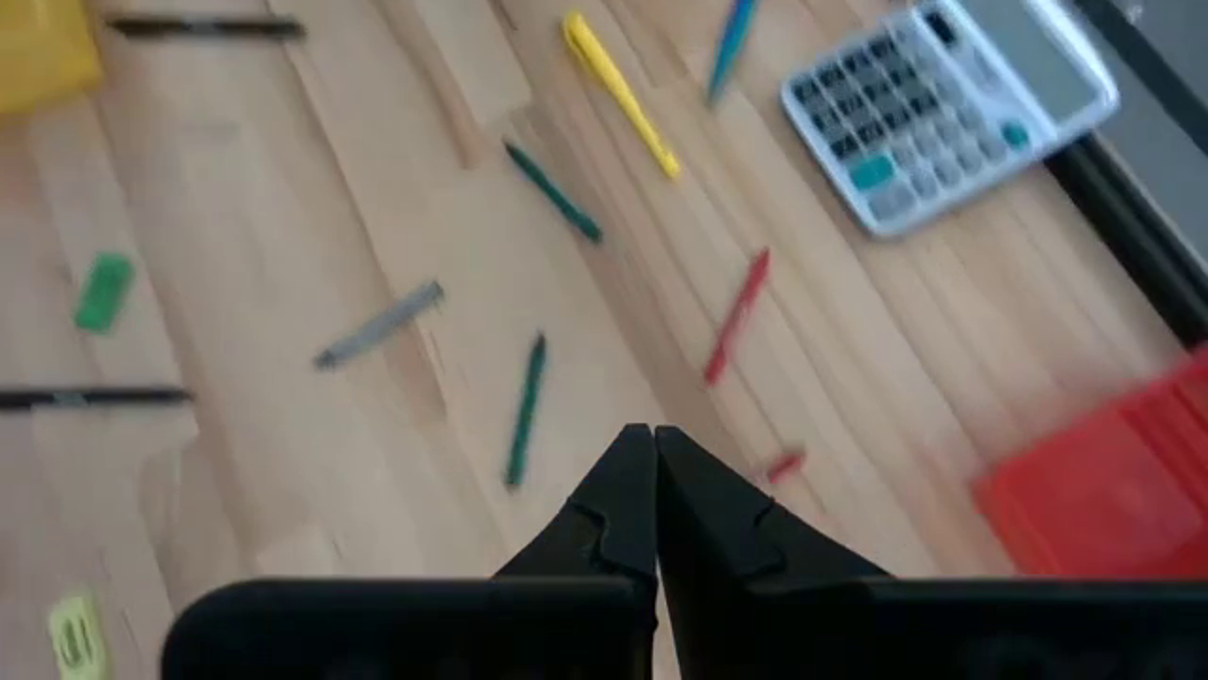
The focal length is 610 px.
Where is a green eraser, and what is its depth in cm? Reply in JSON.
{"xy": [110, 274], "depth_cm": 38.6}
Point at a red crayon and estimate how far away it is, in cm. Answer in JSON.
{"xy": [757, 274], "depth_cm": 35.9}
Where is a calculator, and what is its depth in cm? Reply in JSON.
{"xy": [967, 87], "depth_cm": 35.4}
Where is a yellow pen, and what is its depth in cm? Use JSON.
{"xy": [586, 46], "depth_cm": 39.4}
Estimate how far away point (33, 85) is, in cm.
40.3
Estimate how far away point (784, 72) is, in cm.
39.1
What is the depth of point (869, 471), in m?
0.334
